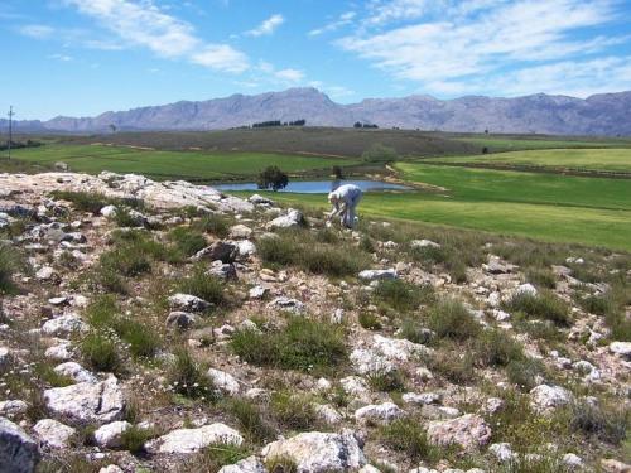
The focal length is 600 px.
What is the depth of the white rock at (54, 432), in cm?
551.2
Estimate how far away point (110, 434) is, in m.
5.652
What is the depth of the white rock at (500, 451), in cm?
628.1
